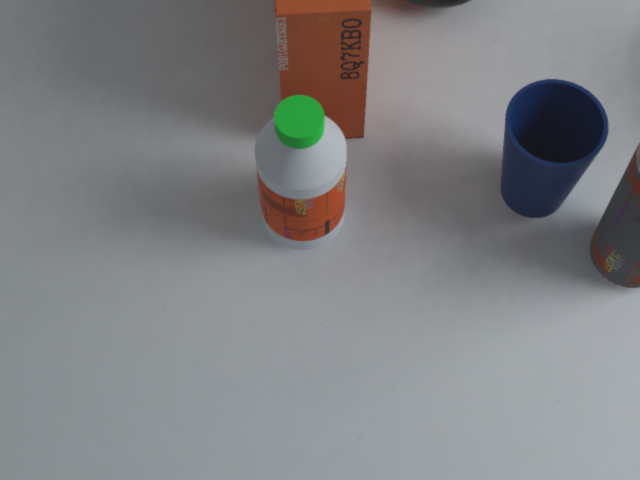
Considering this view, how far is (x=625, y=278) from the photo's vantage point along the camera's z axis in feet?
2.38

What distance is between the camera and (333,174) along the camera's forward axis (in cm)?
67.8

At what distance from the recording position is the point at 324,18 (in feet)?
2.17

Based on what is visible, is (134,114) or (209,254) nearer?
(209,254)

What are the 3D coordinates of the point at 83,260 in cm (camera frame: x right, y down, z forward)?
(-16.3, 1.4, 75.3)

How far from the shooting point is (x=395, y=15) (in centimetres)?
84.0

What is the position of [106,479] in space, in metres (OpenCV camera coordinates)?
(-0.134, 0.150, 0.687)

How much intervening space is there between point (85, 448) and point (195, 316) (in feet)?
0.36

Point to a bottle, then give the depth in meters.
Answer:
(301, 174), 0.669 meters

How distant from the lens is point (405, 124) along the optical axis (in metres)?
0.80

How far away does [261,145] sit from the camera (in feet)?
2.23

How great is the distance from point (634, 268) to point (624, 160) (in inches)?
4.23

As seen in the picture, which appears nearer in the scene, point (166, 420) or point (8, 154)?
point (166, 420)

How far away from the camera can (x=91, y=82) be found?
0.82m

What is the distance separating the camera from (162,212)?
2.521 ft

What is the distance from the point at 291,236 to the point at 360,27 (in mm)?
150

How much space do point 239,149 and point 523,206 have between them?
20.6 cm

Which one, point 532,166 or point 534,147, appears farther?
point 534,147
